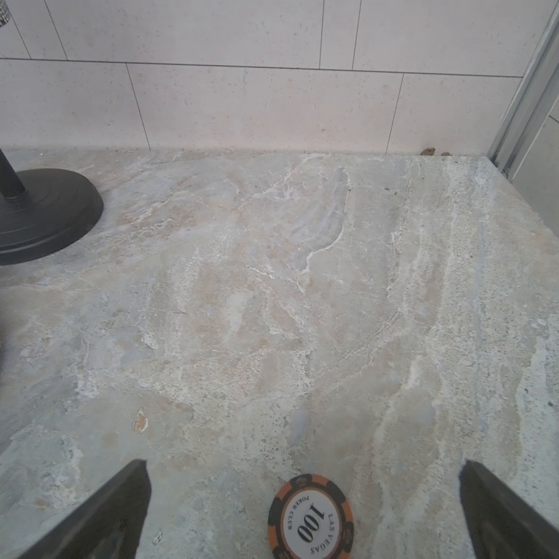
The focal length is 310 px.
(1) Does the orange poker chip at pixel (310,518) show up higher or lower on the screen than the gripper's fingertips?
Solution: Lower
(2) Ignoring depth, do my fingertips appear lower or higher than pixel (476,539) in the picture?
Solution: Higher
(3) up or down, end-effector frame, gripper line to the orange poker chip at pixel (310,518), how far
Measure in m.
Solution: Down: 0.067 metres
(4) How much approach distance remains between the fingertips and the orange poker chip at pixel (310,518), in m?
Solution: 0.027 metres
